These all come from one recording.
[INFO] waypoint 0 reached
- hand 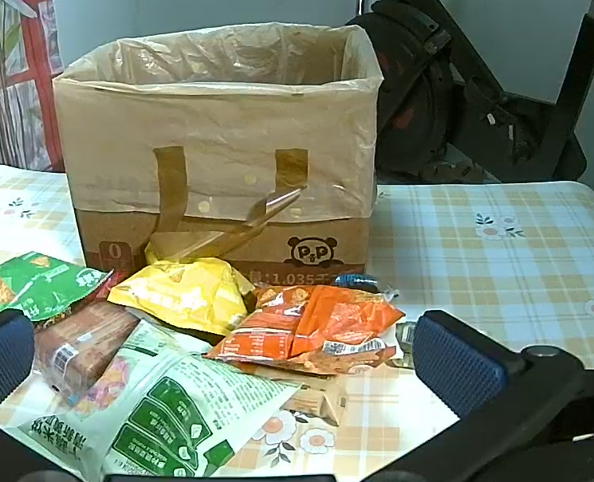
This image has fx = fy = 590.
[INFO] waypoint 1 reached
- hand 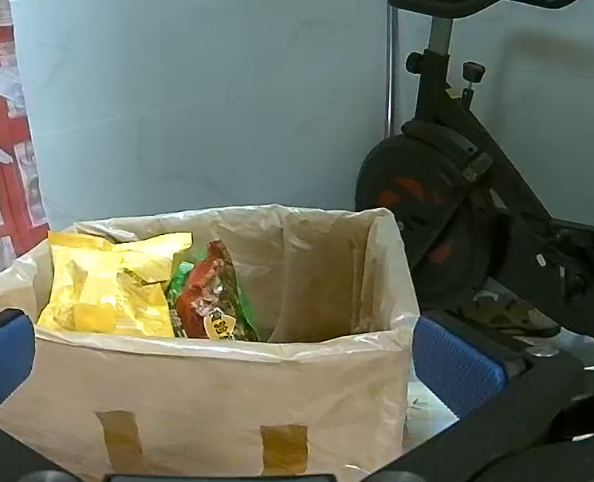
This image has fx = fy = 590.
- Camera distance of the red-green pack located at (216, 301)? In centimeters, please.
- 46.3 centimetres
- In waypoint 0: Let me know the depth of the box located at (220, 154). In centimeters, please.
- 52.5 centimetres
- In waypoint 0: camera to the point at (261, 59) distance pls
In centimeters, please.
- 67.5 centimetres
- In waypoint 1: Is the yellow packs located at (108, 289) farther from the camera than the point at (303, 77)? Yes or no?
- No
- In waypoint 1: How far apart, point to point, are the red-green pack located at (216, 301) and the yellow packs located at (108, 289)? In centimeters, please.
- 8.7 centimetres
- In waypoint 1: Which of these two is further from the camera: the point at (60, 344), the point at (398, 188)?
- The point at (398, 188)
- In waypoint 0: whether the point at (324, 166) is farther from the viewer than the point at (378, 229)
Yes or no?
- No
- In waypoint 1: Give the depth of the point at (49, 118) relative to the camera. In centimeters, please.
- 119.1 centimetres
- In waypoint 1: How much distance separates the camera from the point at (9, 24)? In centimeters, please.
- 83.9 centimetres
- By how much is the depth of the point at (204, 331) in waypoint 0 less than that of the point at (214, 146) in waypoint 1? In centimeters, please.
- 98.8 centimetres
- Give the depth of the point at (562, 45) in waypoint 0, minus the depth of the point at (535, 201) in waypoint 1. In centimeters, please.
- 20.3 centimetres
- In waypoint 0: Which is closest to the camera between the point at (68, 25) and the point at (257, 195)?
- The point at (257, 195)
